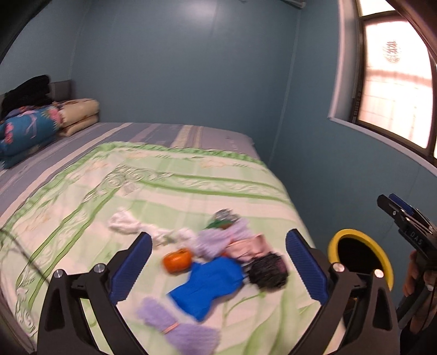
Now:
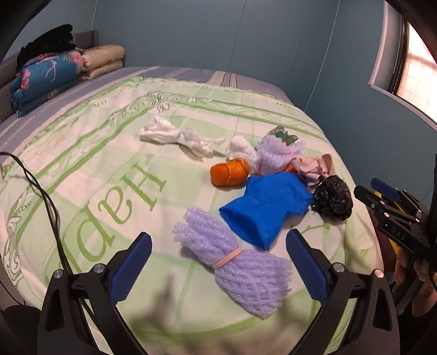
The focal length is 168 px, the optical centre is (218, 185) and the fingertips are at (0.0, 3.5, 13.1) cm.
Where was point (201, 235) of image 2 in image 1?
[152, 315]
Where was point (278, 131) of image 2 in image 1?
[217, 218]
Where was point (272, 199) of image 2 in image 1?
[206, 285]
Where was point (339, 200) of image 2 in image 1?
[266, 278]
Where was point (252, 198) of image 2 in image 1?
[190, 286]
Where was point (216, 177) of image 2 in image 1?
[166, 267]
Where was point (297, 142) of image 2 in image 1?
[239, 220]
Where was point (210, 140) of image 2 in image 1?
[163, 231]
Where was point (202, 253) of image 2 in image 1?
[156, 324]
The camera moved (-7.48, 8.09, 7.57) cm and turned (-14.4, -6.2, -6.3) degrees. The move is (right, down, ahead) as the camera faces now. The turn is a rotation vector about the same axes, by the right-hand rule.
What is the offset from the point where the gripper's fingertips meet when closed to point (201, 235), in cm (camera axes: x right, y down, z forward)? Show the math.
Same point in image 1: (152, 315)
Lens distortion: too large to triangulate
Depth by eye ~ 14.5 cm
Right of the camera ~ -1.5 cm
Down from the camera ~ 4.5 cm
From the fingertips = (right, down, depth) - fingertips = (-1.5, 4.5, 14.5) - (0.0, 3.5, 13.1) = (-1.5, 1.0, 1.4) cm
Between the fingers? maybe
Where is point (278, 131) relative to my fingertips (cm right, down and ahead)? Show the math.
Same point in image 1: (217, 218)
Lens distortion: too large to triangulate
Depth by eye ~ 28.8 cm
Right of the camera ~ 11.2 cm
Down from the camera ~ -10.1 cm
From the fingertips = (right, down, depth) - fingertips = (11.2, -10.1, 28.8) - (0.0, 3.5, 13.1) = (11.2, -13.6, 15.7) cm
Between the fingers? no
